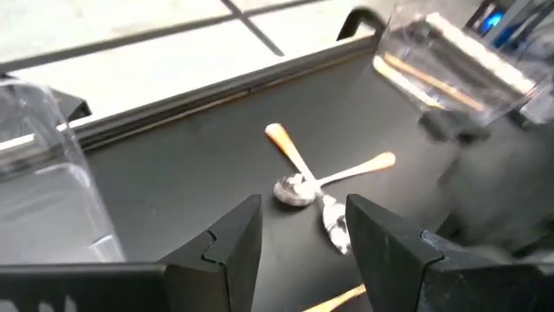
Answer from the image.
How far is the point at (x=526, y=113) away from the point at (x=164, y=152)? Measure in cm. 66.2 cm
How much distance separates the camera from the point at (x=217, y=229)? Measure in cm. 7.4 cm
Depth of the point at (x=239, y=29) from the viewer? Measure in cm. 195.6 cm
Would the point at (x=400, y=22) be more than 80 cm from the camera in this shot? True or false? false
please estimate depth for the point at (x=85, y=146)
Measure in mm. 324 mm
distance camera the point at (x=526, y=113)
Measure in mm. 544 mm
